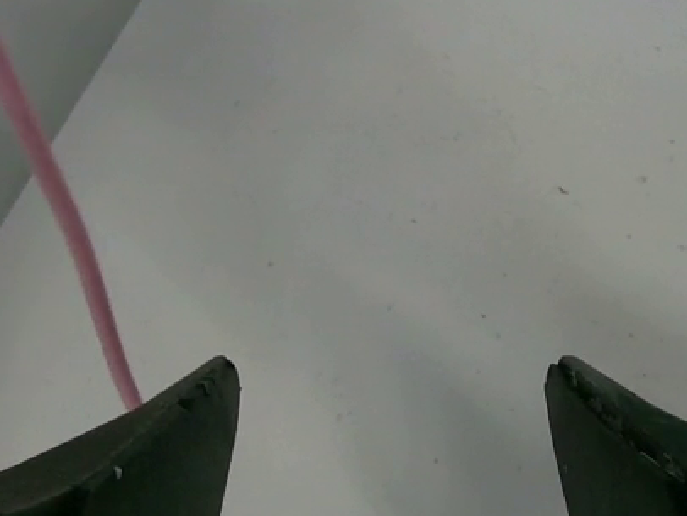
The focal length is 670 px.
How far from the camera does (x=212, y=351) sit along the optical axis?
384mm

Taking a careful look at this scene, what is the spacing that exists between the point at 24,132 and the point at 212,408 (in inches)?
22.04

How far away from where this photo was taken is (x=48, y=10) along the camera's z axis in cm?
59.7

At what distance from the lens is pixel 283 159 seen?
0.397m

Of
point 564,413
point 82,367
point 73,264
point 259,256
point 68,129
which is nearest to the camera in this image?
point 564,413

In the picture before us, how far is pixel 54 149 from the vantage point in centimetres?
55.9

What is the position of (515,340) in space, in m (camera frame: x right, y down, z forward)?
(0.073, 0.035, 0.279)

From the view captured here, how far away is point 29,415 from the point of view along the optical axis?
469mm

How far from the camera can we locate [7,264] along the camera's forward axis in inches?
21.51

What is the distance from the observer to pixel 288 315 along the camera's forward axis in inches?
14.12

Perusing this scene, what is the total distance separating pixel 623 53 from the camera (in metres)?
0.288

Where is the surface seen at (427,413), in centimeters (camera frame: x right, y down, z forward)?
(3.7, 6.9, 29.3)

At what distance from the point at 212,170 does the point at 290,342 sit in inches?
5.51

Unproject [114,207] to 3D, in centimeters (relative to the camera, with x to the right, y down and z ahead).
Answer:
(-16.2, -3.6, 48.5)

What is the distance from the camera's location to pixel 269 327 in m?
0.364

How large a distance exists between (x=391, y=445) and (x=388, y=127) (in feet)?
0.540

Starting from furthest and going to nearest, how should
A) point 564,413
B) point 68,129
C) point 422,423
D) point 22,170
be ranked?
point 22,170 > point 68,129 > point 422,423 > point 564,413

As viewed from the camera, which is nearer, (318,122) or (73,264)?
(318,122)

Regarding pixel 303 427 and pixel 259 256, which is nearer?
pixel 303 427

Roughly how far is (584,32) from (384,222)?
0.429 feet

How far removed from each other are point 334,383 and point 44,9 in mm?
458

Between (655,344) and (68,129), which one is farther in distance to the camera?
(68,129)

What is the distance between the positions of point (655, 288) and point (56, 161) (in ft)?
1.543
